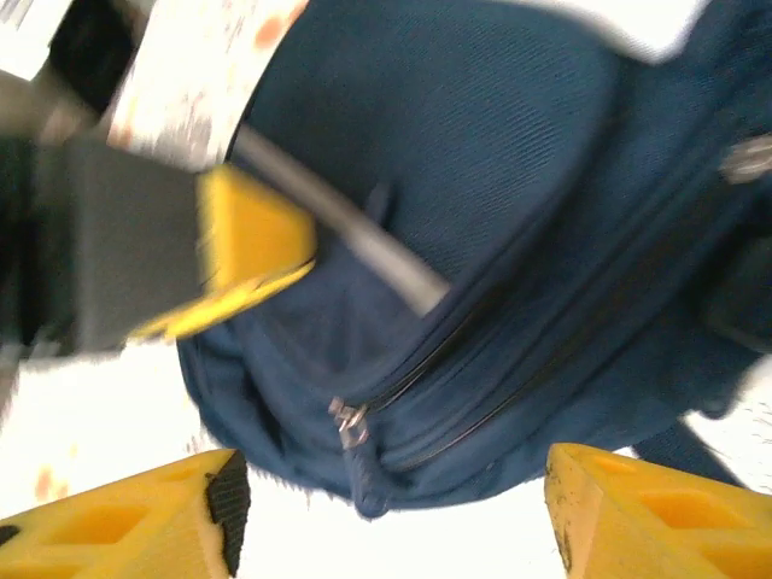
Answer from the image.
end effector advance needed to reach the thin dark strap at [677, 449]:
8.0 cm
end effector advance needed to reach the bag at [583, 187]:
7.6 cm
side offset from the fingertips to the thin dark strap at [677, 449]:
12.1 cm right
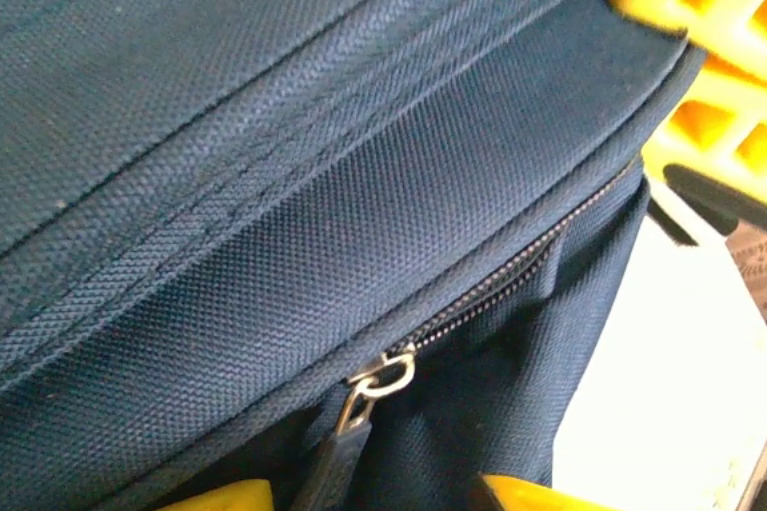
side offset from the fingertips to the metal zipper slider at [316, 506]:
1.0 cm left
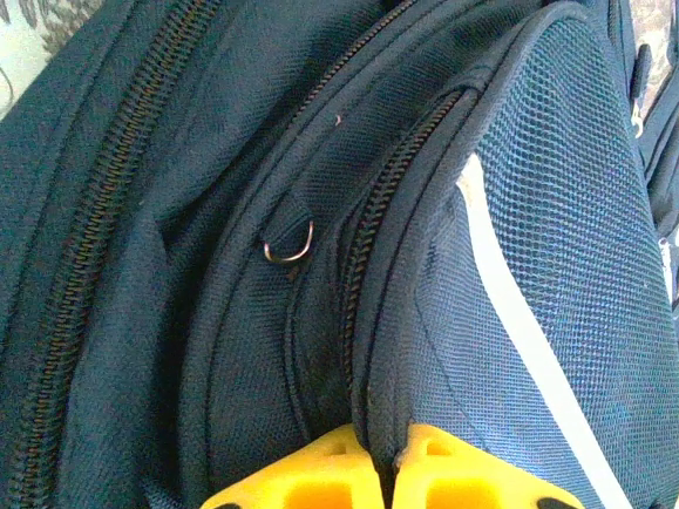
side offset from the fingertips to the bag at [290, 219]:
2.1 cm left
